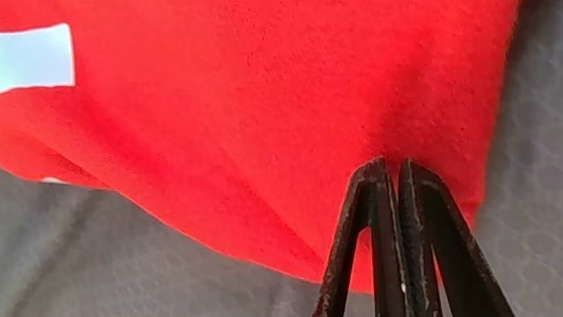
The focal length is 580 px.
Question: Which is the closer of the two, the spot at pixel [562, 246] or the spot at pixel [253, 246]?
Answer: spot at pixel [562, 246]

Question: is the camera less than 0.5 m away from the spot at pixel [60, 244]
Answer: Yes.

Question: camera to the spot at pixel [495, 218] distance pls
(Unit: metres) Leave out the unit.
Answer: 0.14

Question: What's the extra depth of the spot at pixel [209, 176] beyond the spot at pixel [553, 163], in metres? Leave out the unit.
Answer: 0.03

